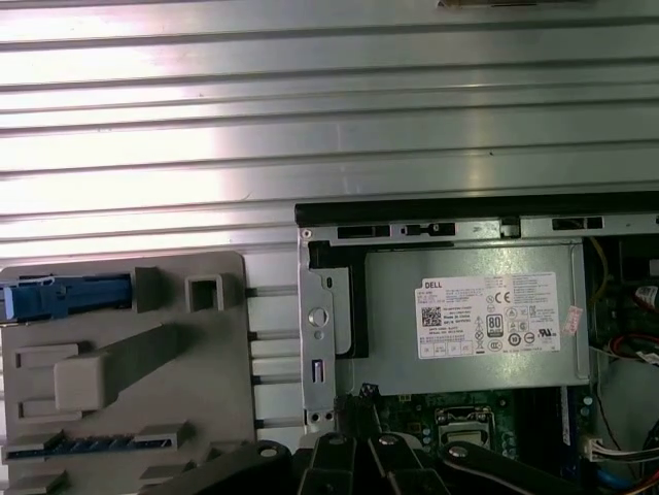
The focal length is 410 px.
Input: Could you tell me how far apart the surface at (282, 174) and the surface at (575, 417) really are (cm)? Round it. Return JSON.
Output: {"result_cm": 32}
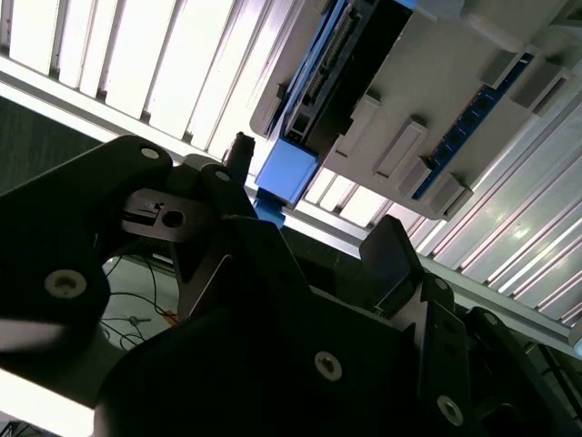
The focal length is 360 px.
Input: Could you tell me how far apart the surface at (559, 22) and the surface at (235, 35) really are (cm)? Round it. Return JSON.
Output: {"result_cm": 23}
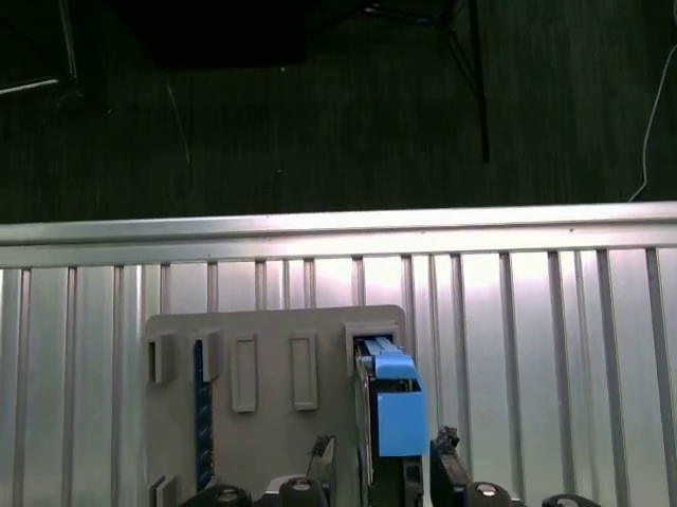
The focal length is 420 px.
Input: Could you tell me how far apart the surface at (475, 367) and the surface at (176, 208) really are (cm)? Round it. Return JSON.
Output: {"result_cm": 96}
